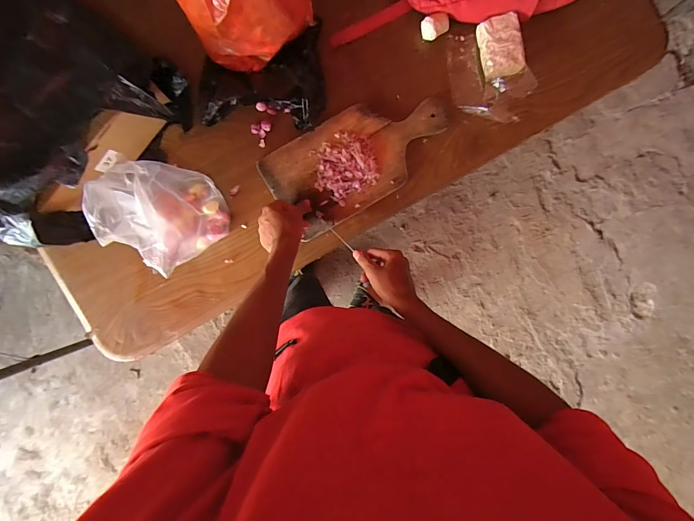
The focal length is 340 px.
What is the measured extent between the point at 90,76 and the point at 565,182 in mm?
1564

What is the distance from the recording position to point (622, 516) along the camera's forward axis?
199 mm

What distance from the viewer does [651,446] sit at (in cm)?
144.1

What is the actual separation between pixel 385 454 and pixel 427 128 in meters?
0.555

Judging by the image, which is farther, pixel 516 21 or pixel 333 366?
pixel 516 21

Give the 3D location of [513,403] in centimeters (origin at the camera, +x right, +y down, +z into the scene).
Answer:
(17.8, 15.3, 36.8)

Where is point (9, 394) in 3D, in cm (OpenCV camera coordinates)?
(-128.5, 50.9, 130.5)

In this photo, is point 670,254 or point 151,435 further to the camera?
point 670,254

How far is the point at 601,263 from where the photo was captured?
4.521 ft

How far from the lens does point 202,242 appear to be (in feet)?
1.950

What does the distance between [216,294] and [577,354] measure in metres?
1.442

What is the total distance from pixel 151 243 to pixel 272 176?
0.227 metres

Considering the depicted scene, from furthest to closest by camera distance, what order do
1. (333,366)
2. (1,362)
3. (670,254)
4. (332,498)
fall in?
(670,254), (1,362), (333,366), (332,498)

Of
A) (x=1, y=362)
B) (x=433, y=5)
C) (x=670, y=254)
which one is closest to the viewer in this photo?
(x=433, y=5)

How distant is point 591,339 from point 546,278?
0.310 m

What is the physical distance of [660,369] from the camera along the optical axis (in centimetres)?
140.1

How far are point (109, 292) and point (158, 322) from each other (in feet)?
0.333

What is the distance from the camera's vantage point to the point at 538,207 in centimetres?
137.9

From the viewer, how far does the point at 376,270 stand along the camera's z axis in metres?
0.528

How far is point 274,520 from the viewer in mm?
179

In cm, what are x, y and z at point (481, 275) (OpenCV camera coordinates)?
(54.4, 6.0, 138.9)

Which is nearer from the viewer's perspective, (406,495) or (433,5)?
(406,495)

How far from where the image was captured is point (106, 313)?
61.8 cm
